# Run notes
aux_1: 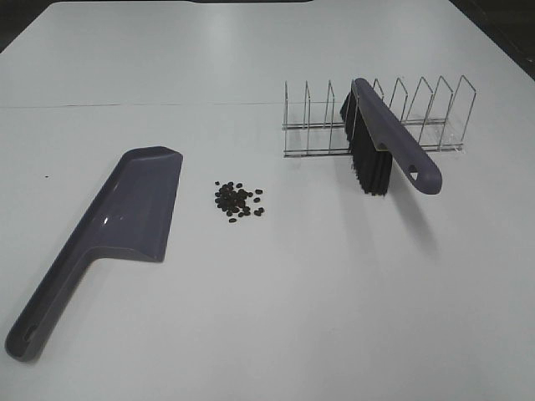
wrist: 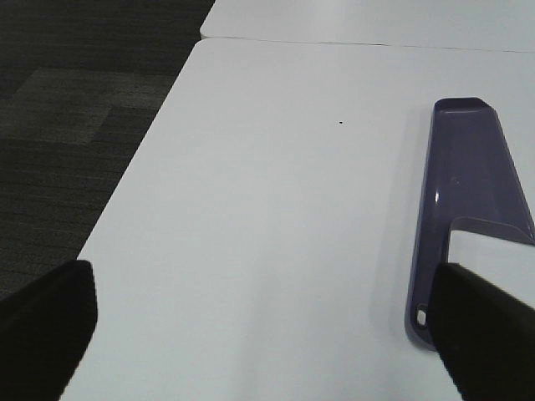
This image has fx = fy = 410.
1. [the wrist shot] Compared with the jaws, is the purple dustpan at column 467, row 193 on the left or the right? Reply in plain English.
I'd say right.
